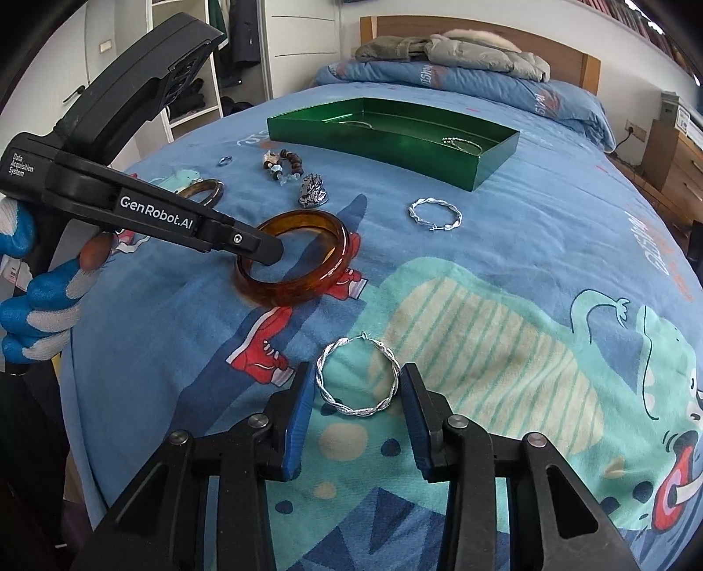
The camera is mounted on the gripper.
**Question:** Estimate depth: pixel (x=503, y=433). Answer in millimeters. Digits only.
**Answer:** 92

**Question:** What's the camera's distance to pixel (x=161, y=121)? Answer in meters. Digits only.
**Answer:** 0.760

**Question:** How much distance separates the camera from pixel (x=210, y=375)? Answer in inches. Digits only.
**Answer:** 4.5

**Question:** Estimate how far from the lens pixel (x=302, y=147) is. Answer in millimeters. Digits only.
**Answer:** 292

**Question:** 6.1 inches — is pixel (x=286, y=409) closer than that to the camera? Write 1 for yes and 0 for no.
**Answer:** 1

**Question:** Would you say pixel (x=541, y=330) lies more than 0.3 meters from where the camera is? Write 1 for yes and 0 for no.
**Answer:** 0

